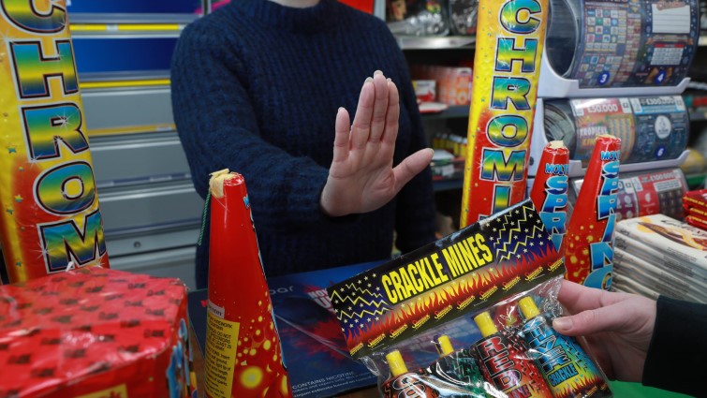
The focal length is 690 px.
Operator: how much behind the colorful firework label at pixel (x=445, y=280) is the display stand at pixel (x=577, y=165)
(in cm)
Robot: Looks like 34.0 cm.
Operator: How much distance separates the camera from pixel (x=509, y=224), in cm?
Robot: Depth: 68.1 cm.
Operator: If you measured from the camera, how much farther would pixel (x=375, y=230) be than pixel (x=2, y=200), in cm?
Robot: Roughly 47.9 cm farther from the camera.
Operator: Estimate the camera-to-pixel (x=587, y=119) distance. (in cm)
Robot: Close to 103.5 cm.
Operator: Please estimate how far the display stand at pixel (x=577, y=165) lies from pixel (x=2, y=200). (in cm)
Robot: The distance is about 74.9 cm.
